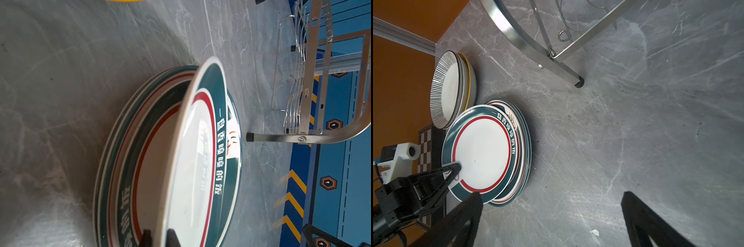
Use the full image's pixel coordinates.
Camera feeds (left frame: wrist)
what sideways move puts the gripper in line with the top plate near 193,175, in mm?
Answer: Roughly 30 millimetres right for the top plate near 193,175.
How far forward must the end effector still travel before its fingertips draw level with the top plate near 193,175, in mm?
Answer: 72 millimetres along the approach axis.
